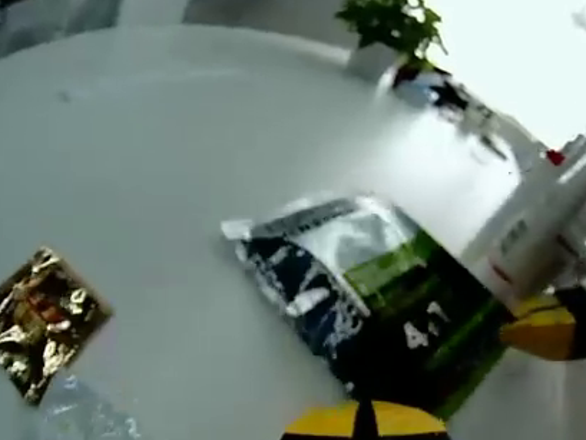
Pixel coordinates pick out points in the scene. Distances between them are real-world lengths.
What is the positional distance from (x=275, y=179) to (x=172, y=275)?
11.9 centimetres

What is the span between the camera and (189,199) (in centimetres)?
19.1

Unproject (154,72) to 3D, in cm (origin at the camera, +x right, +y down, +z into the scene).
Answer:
(-20.9, -21.8, 37.2)

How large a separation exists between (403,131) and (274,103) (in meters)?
0.248

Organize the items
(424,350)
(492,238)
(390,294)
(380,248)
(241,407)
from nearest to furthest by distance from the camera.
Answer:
1. (241,407)
2. (424,350)
3. (390,294)
4. (380,248)
5. (492,238)

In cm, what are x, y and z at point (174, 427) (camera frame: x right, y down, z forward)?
(-5.0, 7.5, 9.0)

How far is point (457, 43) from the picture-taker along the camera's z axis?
5.527 ft

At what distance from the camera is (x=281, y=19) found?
84.39 inches

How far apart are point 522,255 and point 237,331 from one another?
18.9 cm

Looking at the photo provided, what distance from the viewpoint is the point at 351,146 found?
13.44 inches

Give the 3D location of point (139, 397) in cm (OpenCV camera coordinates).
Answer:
(-6.5, 6.5, 9.5)

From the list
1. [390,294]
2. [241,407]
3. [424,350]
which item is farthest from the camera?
[390,294]

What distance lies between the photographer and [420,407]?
0.111 meters

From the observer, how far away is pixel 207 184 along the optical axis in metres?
0.208

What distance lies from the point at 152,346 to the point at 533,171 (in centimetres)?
28.3

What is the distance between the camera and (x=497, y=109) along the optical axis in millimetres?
1720

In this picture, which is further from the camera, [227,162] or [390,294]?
[227,162]

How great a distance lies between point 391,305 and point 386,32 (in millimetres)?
886

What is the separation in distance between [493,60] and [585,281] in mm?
2215

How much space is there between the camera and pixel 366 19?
0.768 meters

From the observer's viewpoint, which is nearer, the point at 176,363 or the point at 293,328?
the point at 176,363

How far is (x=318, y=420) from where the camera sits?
0.081 meters
